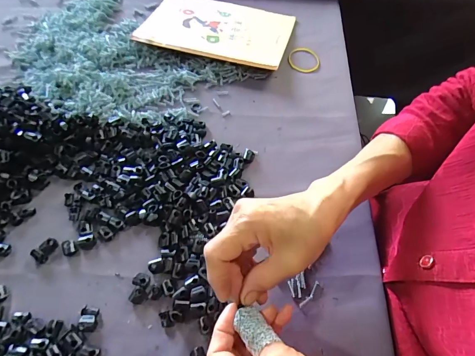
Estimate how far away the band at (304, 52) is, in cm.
47.7
